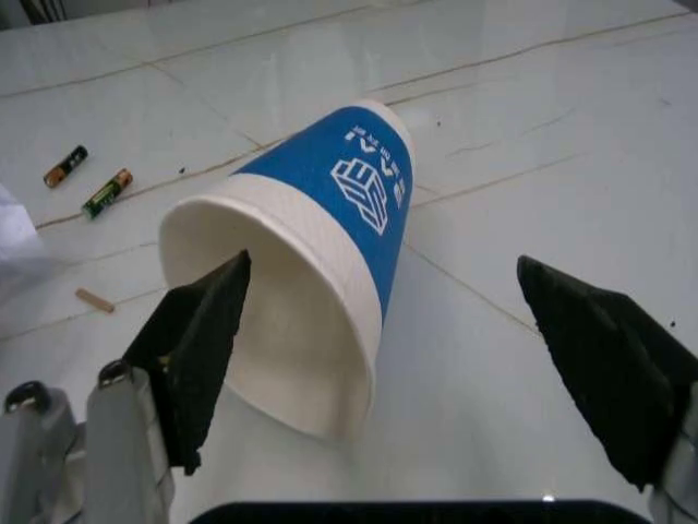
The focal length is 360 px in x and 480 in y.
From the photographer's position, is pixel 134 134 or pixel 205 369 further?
pixel 134 134

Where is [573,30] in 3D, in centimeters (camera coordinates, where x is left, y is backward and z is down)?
(-22.9, -35.2, -17.5)

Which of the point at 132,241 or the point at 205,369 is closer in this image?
the point at 205,369

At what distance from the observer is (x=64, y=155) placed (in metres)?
0.332

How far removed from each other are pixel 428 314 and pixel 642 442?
0.317ft

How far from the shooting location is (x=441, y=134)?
0.264 meters

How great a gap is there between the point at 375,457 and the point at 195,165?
23.1cm

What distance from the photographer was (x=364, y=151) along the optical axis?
15.4 centimetres

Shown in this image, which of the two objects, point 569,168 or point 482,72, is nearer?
point 569,168

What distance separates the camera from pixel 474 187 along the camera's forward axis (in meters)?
0.223

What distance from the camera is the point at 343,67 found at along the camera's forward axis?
1.204 ft

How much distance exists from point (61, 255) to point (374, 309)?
235mm

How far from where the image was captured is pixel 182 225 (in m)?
0.125

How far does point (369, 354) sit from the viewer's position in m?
0.110

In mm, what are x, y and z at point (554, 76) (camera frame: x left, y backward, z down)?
(-177, -297, -118)

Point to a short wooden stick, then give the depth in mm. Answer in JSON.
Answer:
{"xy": [93, 300], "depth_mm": 206}

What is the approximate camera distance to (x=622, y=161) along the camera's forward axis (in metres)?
0.220

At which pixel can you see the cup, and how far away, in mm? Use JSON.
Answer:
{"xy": [326, 218], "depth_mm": 117}

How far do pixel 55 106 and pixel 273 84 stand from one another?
28.0 centimetres
